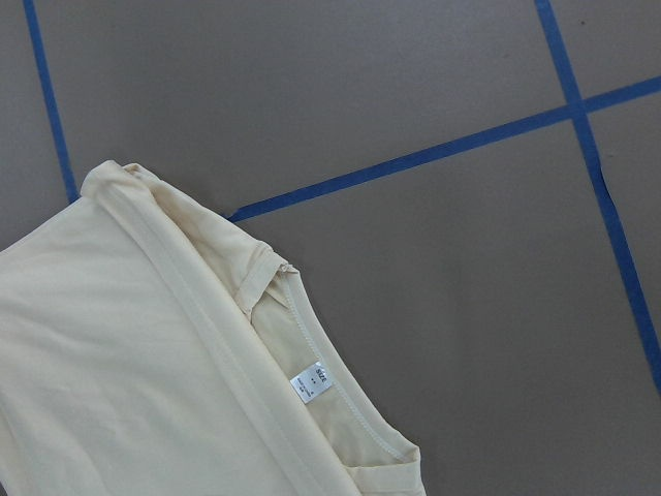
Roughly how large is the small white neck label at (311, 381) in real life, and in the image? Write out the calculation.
Actual size ≈ 2.6 cm
Edge pixels: (296, 392), (325, 373)
Size in the image = √((325 - 296)² + (392 - 373)²) = 35 px
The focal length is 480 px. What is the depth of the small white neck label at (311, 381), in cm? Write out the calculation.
Depth = focal length × actual size / size in the image = 480 × 2.6 / 35 = 35.7 cm
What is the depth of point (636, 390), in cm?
31.7
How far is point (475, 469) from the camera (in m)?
0.334
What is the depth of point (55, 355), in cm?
38.9
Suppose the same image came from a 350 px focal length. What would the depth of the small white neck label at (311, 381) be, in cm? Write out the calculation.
Depth = focal length × actual size / size in the image = 350 × 2.6 / 35 = 26.0 cm
